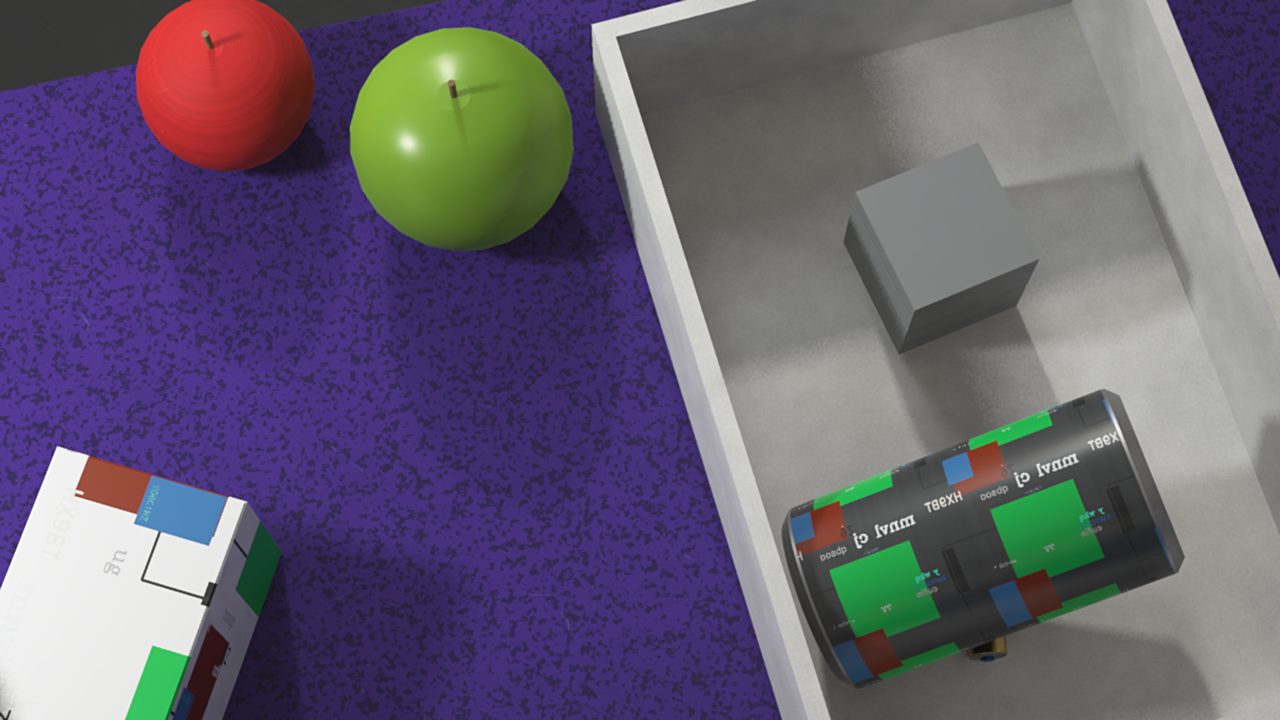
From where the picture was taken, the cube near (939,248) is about 761mm away.
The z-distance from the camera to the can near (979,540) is 696mm.
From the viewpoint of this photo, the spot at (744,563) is 746mm away.
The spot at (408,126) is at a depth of 754mm.
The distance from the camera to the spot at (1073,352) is 801mm.
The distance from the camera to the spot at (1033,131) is 829mm.
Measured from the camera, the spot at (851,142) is 828mm away.
